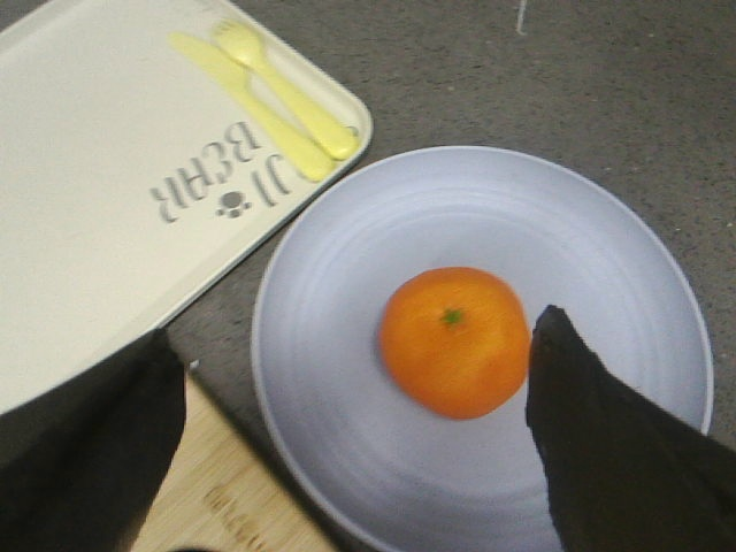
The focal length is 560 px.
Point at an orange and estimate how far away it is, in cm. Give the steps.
Position in the image: (453, 332)
Endpoints: (434, 270), (476, 417)
Size in the image = sqrt((476 - 434)^2 + (417 - 270)^2) = 153 px
Physical size: about 6.9 cm
Depth = focal length * physical size / size in the image = 560 * 6.9 / 153 = 25.3 cm
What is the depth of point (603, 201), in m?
0.310
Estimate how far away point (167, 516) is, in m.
0.266
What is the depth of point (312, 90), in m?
0.383
